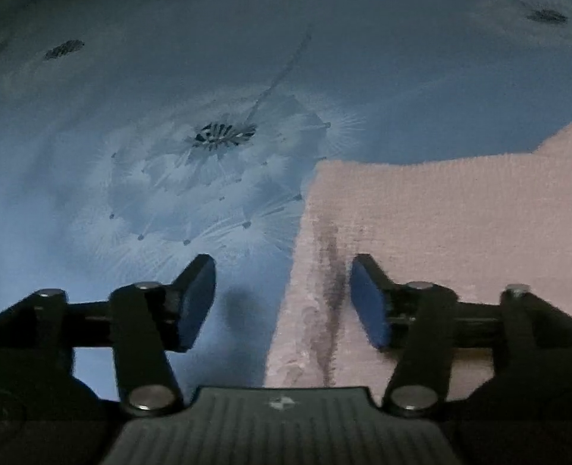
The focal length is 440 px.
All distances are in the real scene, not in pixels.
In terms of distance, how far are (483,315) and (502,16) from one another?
0.393 m

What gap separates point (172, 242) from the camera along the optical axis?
219mm

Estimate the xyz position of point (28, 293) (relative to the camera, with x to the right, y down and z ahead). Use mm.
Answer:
(-136, 37, 209)

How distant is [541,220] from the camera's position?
16.6cm

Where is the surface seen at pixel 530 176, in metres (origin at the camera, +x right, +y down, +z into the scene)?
(0.110, -0.021, 0.178)

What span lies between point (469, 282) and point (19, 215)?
0.267 metres

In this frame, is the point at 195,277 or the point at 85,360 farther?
the point at 85,360

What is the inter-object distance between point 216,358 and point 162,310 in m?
0.061

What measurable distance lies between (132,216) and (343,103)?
0.508 feet

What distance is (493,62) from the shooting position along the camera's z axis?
0.977ft

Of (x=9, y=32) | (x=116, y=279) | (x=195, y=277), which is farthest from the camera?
(x=9, y=32)

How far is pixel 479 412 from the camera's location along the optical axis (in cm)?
5.9

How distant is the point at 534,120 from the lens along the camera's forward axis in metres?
0.237

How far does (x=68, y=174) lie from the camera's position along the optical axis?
0.282 metres

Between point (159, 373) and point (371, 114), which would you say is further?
point (371, 114)

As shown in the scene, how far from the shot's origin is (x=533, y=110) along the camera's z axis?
245mm

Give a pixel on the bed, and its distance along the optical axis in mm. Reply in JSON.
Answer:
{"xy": [106, 85], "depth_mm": 383}

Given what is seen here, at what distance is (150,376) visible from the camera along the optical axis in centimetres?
7.2
